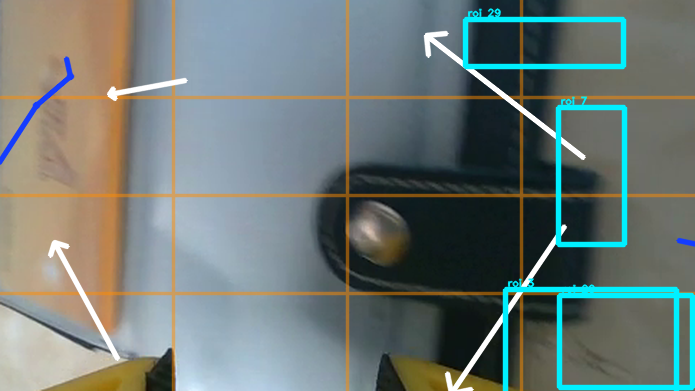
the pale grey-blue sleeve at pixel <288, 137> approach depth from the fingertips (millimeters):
34
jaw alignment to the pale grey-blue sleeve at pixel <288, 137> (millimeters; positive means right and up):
(+3, +30)
